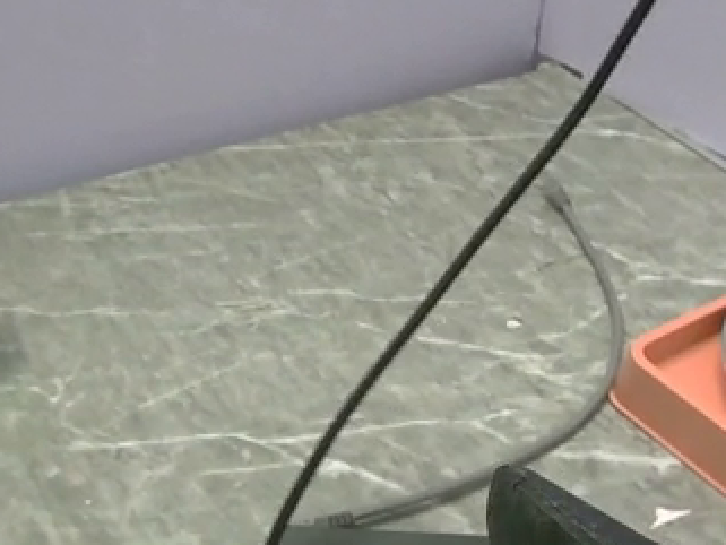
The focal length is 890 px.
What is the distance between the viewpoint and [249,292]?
66.1cm

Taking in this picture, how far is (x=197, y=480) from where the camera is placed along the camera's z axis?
1.694 feet

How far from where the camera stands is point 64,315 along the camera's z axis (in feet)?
2.089

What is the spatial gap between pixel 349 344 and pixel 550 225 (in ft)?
0.711

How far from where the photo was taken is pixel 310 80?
890 millimetres

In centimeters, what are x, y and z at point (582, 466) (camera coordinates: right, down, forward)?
(13.0, 11.6, 53.5)

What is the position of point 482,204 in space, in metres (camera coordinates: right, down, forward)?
(0.097, -0.054, 0.760)

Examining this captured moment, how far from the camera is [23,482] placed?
51.0 centimetres

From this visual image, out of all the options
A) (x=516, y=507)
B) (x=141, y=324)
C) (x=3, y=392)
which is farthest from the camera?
(x=141, y=324)

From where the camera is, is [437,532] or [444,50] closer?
[437,532]

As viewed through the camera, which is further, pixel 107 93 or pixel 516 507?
pixel 107 93

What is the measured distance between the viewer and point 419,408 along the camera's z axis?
0.570 meters

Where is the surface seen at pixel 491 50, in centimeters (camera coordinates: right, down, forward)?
(13.2, -22.9, 98.2)

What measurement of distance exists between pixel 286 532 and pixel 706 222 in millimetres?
457

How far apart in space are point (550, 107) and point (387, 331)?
37.0 centimetres

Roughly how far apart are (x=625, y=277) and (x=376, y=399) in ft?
0.743

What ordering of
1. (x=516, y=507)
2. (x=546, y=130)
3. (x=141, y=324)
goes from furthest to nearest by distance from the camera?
(x=546, y=130), (x=141, y=324), (x=516, y=507)

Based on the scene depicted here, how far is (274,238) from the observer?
716 millimetres

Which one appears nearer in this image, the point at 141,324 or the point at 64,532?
the point at 64,532

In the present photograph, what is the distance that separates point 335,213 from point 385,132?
0.142 meters

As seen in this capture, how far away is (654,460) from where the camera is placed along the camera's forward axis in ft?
1.779

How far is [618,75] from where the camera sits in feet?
3.033

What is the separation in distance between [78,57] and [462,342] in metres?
0.415
